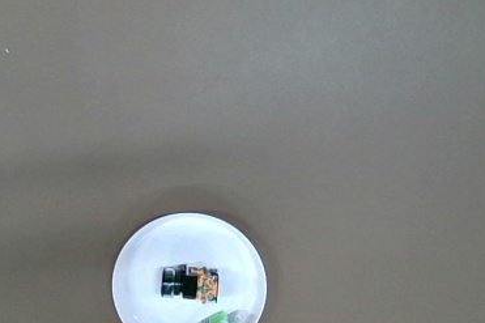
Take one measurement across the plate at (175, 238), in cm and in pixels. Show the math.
Real span ≈ 18.4 cm
Edges: (113, 287), (266, 287)
Span in the image = 266 − 113 = 153 px
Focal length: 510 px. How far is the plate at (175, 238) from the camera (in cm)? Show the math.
Distance = focal length × real span / span in the image = 510 × 18.4 / 153 = 61.3 cm
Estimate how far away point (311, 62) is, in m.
0.578
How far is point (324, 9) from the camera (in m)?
0.569
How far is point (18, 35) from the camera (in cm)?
58.0
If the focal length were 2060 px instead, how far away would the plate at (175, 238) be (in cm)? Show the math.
Distance = focal length × real span / span in the image = 2060 × 18.4 / 153 = 247.7 cm
